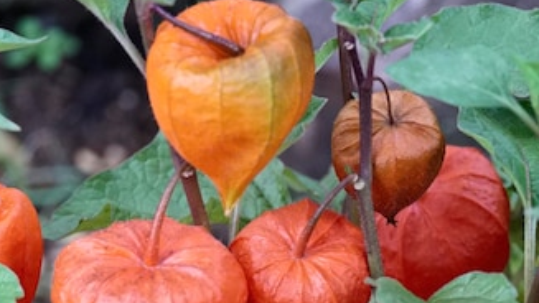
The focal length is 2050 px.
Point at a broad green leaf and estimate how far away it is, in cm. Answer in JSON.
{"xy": [149, 186], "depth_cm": 69.3}
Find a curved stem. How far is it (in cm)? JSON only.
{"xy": [160, 219], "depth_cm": 58.3}
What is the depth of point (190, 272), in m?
0.571
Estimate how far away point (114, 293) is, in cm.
56.8
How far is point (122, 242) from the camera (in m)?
0.588
